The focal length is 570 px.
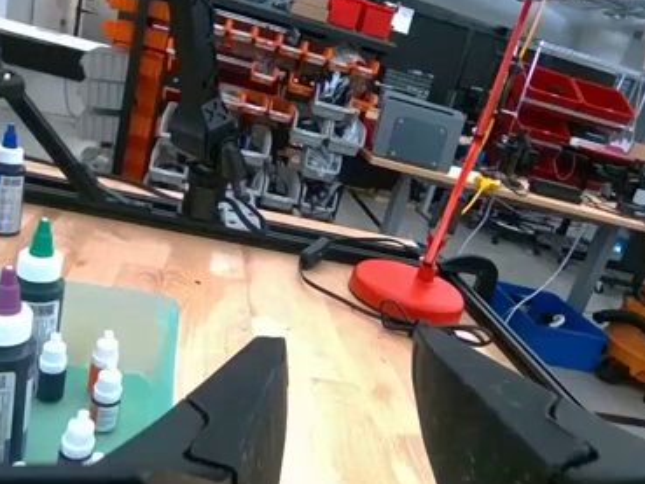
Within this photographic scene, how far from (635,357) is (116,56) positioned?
8.762ft

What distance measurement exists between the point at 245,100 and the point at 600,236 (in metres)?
1.949

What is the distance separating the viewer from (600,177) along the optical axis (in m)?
3.604

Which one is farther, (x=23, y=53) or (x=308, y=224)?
(x=23, y=53)

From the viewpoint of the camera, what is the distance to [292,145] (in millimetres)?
2246

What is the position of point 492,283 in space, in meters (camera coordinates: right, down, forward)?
(0.252, 0.063, 0.854)

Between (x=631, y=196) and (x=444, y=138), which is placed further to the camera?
(x=631, y=196)

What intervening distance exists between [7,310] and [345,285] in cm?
46.4

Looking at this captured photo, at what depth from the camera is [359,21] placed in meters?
2.182

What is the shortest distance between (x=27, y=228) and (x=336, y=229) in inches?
17.37

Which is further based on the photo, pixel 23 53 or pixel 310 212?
pixel 23 53

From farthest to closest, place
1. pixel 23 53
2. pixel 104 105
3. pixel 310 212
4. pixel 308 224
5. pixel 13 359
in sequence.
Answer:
1. pixel 23 53
2. pixel 104 105
3. pixel 310 212
4. pixel 308 224
5. pixel 13 359

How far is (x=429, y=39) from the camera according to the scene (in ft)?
11.993

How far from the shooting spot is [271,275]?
2.225ft

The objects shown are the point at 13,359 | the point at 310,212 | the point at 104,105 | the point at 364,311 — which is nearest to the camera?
the point at 13,359

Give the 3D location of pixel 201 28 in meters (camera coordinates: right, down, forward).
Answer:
(-0.138, -0.242, 0.636)

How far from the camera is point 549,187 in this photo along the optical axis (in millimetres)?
2748

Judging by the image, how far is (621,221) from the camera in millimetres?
2600

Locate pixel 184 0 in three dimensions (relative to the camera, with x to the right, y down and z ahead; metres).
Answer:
(-0.152, -0.264, 0.614)

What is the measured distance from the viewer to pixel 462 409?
8.2 centimetres

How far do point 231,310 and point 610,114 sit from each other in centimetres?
372.4

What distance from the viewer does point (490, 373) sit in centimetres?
8.4

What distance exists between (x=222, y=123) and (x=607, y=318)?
99.38 inches
